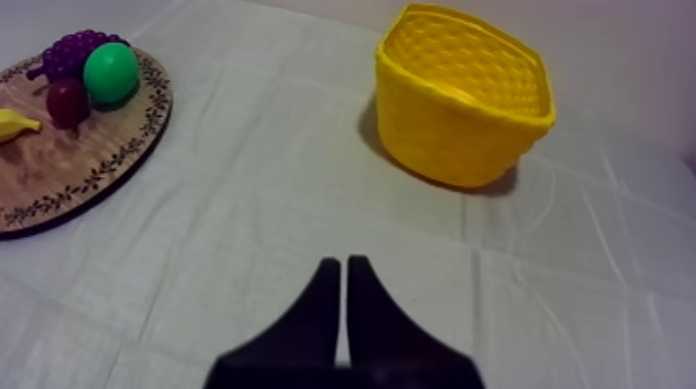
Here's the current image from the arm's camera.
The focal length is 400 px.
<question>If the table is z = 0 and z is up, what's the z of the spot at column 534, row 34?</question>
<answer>Approximately 8.4 cm.</answer>
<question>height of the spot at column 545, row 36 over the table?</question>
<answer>Approximately 8.7 cm.</answer>
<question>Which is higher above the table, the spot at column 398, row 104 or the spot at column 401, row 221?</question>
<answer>The spot at column 398, row 104.</answer>
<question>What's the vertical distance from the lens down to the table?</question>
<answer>Approximately 26.4 cm.</answer>
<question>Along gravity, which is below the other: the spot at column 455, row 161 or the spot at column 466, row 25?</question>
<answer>The spot at column 455, row 161.</answer>
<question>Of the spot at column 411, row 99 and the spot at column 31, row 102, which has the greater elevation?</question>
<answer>The spot at column 411, row 99.</answer>
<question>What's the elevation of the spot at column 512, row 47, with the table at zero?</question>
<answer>Approximately 9.8 cm.</answer>
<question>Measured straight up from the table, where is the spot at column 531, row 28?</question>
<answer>Approximately 9.1 cm.</answer>
